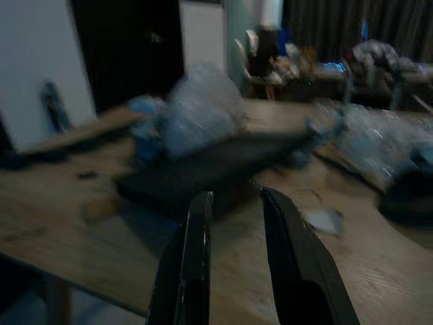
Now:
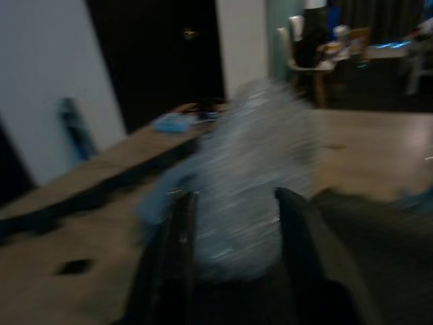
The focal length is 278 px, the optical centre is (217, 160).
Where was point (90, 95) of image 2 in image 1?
[68, 82]
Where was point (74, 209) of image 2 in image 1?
[78, 151]
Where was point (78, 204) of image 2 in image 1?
[81, 148]
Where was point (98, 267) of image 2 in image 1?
[102, 174]
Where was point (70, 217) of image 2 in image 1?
[74, 155]
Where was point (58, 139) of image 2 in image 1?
[38, 116]
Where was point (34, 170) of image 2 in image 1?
[15, 141]
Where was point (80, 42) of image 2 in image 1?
[62, 36]
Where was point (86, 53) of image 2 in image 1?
[66, 45]
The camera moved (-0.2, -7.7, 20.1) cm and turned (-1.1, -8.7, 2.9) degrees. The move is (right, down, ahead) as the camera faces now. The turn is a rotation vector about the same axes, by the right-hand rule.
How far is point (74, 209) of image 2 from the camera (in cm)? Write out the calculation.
Same point in image 1: (78, 151)
Lens distortion: small
Without the rotation = (78, 151) rotated by (1.1, 8.7, -2.9) degrees = (127, 152)
Disparity in y = 152 - 209 = -57 px
Pixels from centre = 152 - 160 = -8 px
Depth = (focal length * move down - pixels from centre * move ahead) / disparity = (278 * (-7.7) - (-8) * 20.1) / (-57) = (-2140.6 - (-160.8)) / (-57) = -1979.8 / (-57) = 34.7 cm
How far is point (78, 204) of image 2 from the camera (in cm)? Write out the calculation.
Same point in image 1: (81, 148)
Lens distortion: small
Without the rotation = (81, 148) rotated by (1.1, 8.7, -2.9) degrees = (129, 149)
Disparity in y = 149 - 204 = -55 px
Pixels from centre = 149 - 160 = -11 px
Depth = (focal length * move down - pixels from centre * move ahead) / disparity = (278 * (-7.7) - (-11) * 20.1) / (-55) = (-2140.6 - (-221.1)) / (-55) = -1919.5 / (-55) = 34.9 cm
